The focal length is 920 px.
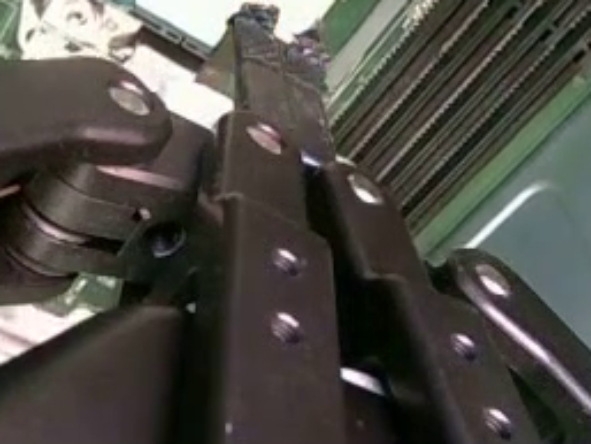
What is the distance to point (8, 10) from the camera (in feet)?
0.656

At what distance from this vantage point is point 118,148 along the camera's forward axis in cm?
10.6

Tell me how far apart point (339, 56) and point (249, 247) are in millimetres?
127

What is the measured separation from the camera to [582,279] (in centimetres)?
20.5

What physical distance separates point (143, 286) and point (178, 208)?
0.011 metres

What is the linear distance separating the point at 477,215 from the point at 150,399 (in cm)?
17.4

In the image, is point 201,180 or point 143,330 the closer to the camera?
point 143,330

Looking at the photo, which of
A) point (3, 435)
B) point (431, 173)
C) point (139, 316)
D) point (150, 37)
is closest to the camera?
point (3, 435)

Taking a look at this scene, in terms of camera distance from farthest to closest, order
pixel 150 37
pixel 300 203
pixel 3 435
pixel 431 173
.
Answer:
1. pixel 431 173
2. pixel 150 37
3. pixel 300 203
4. pixel 3 435

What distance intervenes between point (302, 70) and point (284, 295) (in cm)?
7.4

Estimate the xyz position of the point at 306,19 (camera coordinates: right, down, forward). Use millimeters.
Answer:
(2, -44, 198)

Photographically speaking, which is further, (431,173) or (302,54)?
(431,173)

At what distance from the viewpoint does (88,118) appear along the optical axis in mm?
103

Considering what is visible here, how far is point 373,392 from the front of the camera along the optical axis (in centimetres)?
9.6

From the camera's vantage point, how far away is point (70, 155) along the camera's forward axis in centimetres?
10.1

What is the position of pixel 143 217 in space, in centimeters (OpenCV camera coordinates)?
(-1.9, -0.1, 11.1)

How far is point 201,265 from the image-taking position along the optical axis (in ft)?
0.309

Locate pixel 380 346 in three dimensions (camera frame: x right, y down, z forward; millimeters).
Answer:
(9, 13, 101)

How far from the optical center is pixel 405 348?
96 millimetres

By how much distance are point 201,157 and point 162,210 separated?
0.042ft

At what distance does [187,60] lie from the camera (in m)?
0.206

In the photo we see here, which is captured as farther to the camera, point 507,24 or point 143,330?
point 507,24
